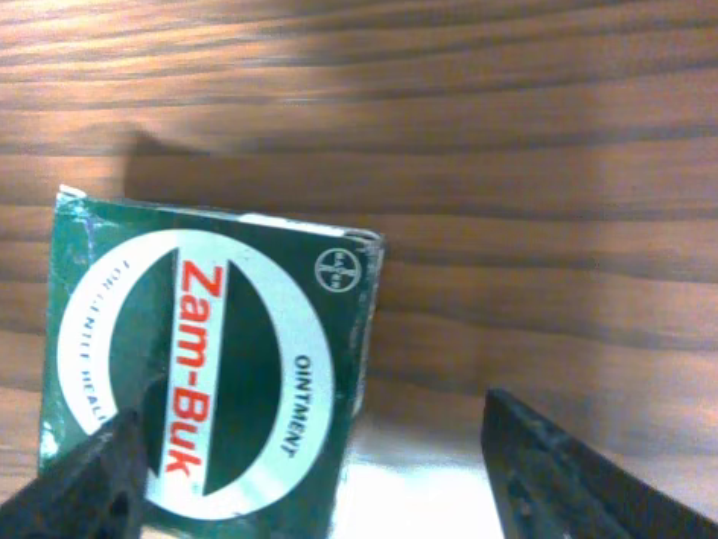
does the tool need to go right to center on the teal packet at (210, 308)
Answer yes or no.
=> No
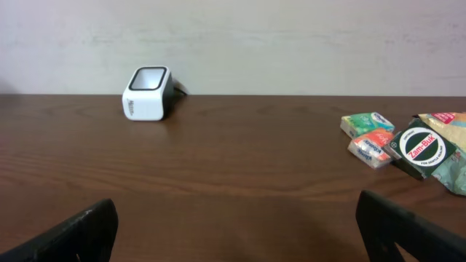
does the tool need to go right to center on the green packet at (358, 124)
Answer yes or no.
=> Yes
